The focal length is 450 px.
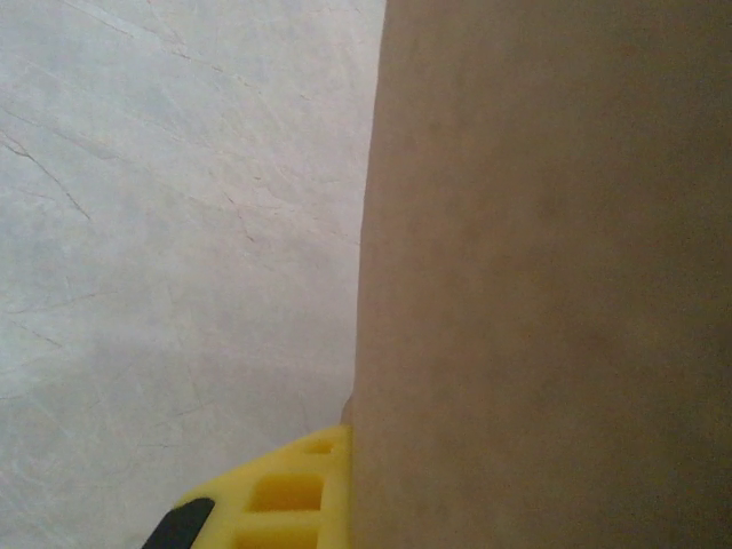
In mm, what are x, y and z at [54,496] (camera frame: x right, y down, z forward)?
(-94, 68, 137)

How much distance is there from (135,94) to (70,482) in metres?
0.146

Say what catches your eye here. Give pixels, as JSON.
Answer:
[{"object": "cardboard", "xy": [549, 275]}]

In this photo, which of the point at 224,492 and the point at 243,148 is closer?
the point at 224,492

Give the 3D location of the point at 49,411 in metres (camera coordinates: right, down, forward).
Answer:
(-0.099, 0.043, 0.141)

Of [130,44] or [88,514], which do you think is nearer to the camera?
[88,514]

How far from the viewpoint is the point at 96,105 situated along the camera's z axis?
17.3 centimetres

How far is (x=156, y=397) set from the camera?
15.9 centimetres

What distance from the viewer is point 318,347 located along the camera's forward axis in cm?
20.1

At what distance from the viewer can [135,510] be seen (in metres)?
0.147

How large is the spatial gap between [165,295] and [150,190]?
4.3 cm

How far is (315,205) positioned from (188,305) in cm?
7.9

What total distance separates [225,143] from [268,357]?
0.097 meters

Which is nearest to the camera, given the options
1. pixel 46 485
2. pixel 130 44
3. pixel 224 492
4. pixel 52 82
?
pixel 224 492

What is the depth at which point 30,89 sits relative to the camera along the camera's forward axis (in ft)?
0.530

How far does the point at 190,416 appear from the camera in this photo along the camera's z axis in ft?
0.538

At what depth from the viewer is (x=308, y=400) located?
0.192 metres

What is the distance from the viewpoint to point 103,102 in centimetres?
17.5
